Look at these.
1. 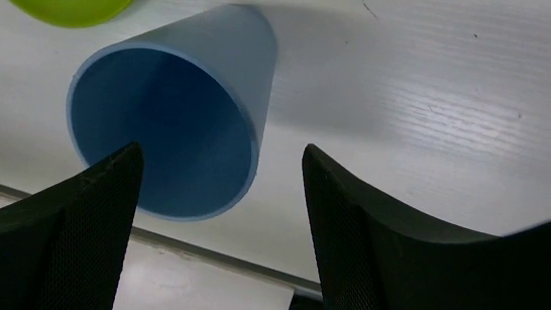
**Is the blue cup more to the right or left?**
left

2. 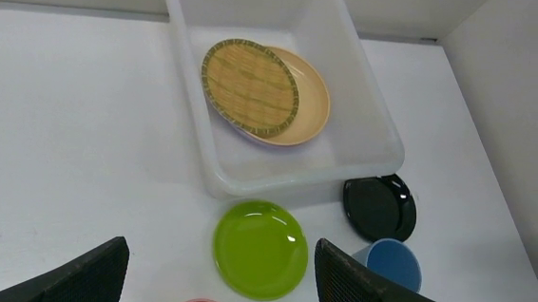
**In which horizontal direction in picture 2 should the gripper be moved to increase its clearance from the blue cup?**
left

